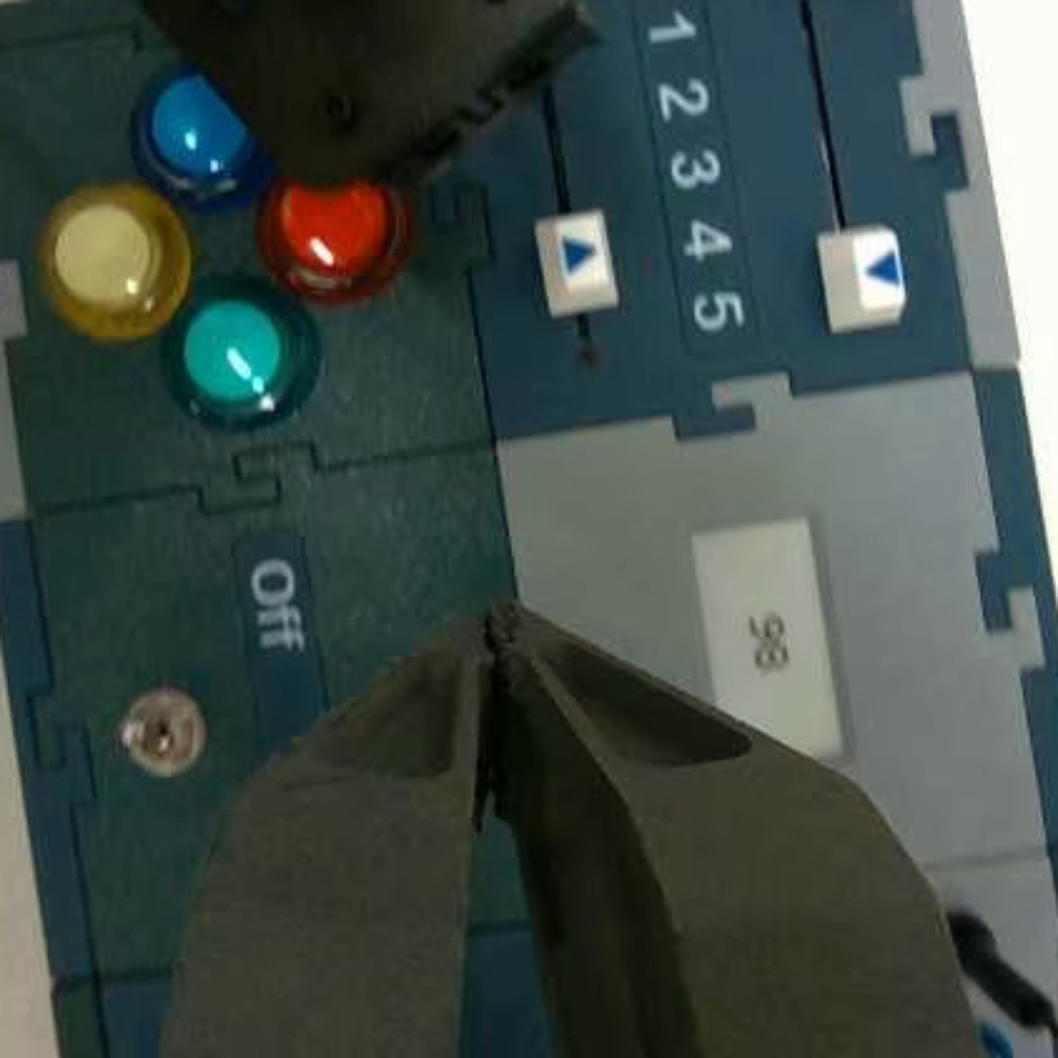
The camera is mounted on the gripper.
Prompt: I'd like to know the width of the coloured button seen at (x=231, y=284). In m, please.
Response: 0.030 m or so.

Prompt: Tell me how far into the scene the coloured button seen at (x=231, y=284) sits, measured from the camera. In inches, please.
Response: The depth is 8.7 in.

